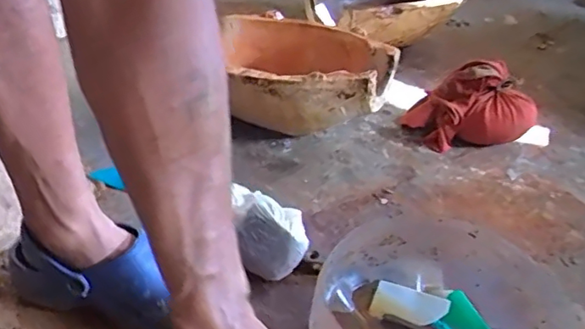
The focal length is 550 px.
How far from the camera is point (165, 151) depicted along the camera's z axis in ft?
1.02

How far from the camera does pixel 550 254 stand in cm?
76.5

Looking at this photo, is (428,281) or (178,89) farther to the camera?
(428,281)

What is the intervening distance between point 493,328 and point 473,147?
1.345 ft

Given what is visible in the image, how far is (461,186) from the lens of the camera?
860 mm

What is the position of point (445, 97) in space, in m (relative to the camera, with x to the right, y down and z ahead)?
(0.266, -0.116, 0.964)

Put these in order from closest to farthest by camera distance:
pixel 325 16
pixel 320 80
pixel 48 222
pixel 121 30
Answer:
1. pixel 121 30
2. pixel 48 222
3. pixel 320 80
4. pixel 325 16

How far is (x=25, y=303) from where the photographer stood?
0.60m

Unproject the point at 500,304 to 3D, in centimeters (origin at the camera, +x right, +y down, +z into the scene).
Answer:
(23.2, 15.6, 61.7)

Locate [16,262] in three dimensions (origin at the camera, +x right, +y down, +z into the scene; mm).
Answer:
(-297, 105, 597)

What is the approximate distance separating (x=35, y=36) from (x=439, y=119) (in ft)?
2.23

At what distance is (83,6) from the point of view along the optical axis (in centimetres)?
28.8

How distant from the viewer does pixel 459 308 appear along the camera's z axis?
24.64 inches

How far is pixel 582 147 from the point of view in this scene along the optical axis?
952mm

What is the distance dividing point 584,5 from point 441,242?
4.189 ft

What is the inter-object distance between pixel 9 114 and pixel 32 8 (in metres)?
0.10

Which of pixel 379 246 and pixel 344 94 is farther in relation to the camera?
pixel 344 94

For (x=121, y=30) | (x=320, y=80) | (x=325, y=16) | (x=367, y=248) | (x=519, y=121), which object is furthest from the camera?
(x=325, y=16)

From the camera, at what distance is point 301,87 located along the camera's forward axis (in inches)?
31.07

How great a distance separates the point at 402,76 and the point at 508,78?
273 millimetres

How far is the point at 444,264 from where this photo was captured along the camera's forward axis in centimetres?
65.6

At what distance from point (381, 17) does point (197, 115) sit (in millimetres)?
853

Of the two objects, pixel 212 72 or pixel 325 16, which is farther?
pixel 325 16
